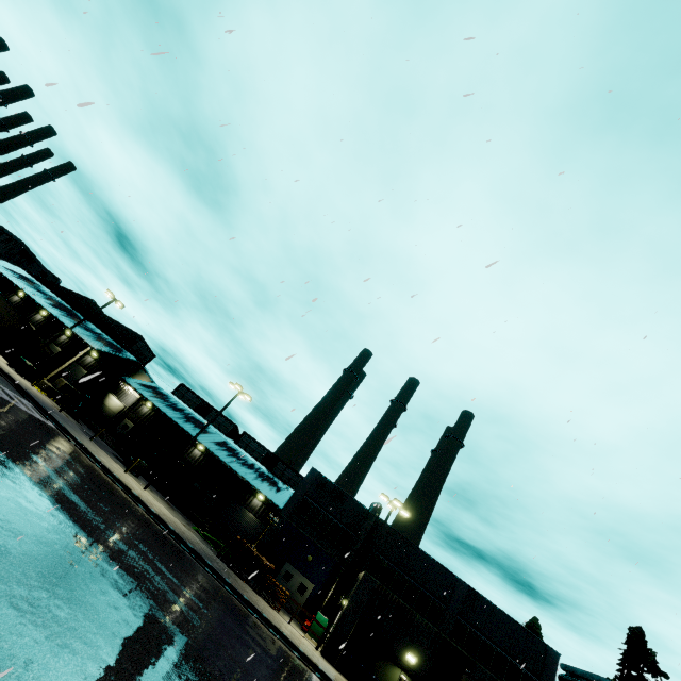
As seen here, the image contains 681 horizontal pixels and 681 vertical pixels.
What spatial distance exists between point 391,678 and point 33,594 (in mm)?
22717

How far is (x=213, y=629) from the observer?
11.1 meters

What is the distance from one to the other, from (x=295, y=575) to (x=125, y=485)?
16863 mm

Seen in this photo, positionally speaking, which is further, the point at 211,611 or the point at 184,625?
the point at 211,611

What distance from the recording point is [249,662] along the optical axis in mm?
10930

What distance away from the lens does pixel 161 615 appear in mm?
8961

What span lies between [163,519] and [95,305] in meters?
36.0

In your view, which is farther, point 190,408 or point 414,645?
point 190,408

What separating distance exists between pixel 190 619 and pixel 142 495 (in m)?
14.2

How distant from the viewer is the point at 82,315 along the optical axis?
4331 cm

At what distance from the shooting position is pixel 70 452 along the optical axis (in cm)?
1836

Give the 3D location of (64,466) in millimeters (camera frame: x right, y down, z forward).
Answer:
(-12006, 5482, 14805)

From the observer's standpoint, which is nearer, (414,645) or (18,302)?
(414,645)

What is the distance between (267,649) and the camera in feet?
45.4

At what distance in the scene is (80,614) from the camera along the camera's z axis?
632 cm

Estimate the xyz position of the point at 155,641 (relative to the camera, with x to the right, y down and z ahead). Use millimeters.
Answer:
(-4109, 6690, 7578)

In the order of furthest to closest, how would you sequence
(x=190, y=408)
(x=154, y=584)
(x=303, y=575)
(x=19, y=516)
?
1. (x=190, y=408)
2. (x=303, y=575)
3. (x=154, y=584)
4. (x=19, y=516)

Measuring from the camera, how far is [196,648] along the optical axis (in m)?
8.83

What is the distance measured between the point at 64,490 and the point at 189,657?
24.9 feet

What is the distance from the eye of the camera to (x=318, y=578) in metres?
29.0

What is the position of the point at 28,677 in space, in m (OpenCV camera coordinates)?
(-3.96, 4.27, 4.32)

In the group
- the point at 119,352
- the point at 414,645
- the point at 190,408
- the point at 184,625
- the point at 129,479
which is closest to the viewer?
the point at 184,625

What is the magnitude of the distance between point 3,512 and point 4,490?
4.50 feet
